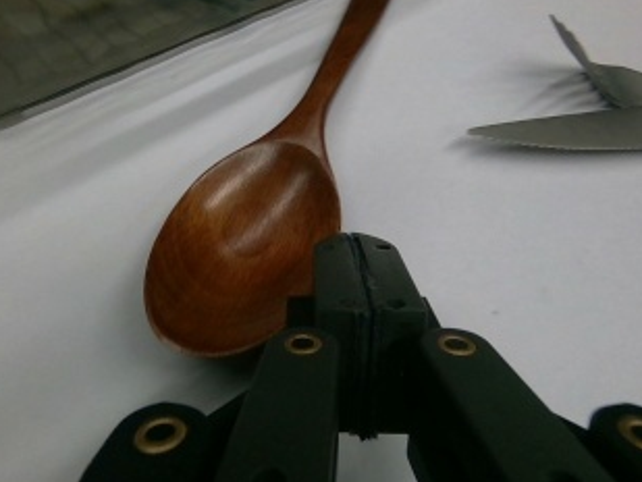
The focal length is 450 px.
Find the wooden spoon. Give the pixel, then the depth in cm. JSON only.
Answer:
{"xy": [246, 237], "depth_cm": 10.2}

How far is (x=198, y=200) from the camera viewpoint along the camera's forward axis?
10.2 centimetres

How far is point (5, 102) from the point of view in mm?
133

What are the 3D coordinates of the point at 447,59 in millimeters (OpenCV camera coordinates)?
(49, -71, 176)

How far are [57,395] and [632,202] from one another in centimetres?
17.4

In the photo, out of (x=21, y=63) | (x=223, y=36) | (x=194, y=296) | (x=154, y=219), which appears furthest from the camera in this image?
(x=223, y=36)

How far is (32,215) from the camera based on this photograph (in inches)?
4.70

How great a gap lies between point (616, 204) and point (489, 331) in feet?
0.23

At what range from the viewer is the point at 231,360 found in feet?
0.30

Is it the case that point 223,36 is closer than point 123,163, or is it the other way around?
point 123,163

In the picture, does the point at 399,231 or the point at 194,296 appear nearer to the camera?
the point at 194,296

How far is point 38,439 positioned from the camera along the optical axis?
0.09m

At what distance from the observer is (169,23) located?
0.16 m

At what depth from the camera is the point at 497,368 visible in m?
0.06

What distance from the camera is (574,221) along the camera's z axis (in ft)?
0.46

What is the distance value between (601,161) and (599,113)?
1.9 centimetres

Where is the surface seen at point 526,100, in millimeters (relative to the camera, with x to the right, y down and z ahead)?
(76, -52, 168)
